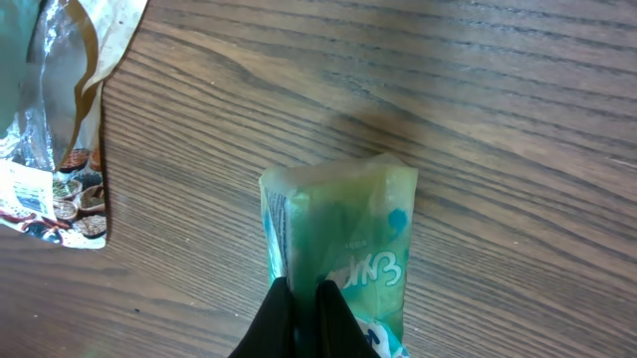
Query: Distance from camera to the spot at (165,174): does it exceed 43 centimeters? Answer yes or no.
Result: no
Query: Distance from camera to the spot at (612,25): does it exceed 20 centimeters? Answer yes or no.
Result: no
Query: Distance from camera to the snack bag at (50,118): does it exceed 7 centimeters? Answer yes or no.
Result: yes
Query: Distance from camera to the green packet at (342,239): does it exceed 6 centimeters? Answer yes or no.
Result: yes
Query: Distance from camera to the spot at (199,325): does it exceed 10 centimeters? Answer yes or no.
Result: yes
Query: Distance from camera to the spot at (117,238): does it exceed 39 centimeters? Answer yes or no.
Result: no
